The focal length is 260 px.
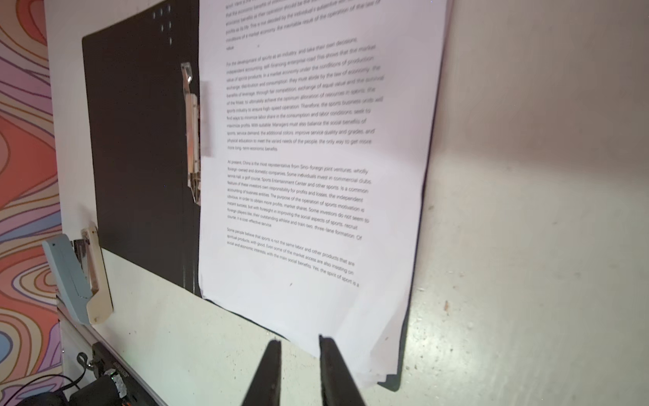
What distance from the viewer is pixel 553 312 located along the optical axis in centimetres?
15.6

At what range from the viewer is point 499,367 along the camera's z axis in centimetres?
17.0

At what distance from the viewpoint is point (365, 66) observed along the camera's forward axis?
183mm

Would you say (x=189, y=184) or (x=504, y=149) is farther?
(x=189, y=184)

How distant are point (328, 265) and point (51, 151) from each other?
658mm

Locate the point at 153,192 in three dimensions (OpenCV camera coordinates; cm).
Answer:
(-22.3, -1.2, 31.4)

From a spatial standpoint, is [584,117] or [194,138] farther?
[194,138]

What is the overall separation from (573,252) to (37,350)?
926 millimetres

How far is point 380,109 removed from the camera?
0.181 m

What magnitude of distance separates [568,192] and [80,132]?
59.6 centimetres

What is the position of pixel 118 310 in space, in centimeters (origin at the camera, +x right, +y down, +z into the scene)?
(-35.0, 17.1, 40.1)

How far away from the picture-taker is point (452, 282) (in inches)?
6.96

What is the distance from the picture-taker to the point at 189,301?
1.006 feet

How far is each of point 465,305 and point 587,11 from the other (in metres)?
0.156

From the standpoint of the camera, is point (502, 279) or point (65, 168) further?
point (65, 168)

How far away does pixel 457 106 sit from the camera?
16.5 cm

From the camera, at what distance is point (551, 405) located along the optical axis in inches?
6.36

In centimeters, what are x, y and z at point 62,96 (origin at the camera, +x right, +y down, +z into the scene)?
(-46.4, -17.7, 41.1)

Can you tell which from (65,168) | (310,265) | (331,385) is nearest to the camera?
(331,385)

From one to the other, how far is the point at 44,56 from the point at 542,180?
2.556 ft

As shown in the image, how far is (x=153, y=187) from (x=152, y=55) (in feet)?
0.483

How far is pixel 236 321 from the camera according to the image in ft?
0.894

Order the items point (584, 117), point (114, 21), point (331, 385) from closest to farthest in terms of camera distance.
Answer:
1. point (331, 385)
2. point (584, 117)
3. point (114, 21)
